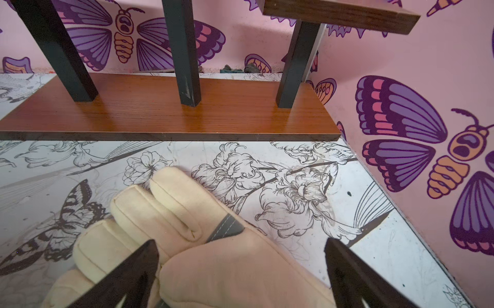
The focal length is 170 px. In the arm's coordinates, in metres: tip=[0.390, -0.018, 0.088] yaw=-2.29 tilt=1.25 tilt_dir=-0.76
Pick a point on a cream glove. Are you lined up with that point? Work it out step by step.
Cream glove: pixel (227, 266)
Going straight down, the gripper lands at: (235, 275)
Gap right in the picture ≈ -0.007 m
Gap up in the picture ≈ 0.005 m
Picture right, in the arm's axes = (cos(yaw), sin(yaw)) = (cos(-2.29), sin(-2.29)) = (-0.659, -0.752)
Picture up, in the arm's axes = (-sin(yaw), cos(yaw)) = (0.752, -0.659)
Move = gap right × picture right + gap up × picture up = -0.007 × (-0.659, -0.752) + 0.005 × (0.752, -0.659) = (0.008, 0.002) m
New position = tip + move = (0.390, -0.018) + (0.008, 0.002) = (0.398, -0.016) m
Length of the move = √(0.008² + 0.002²) = 0.008 m
Lined up (within 0.02 m)? 0.008 < 0.02, so yes
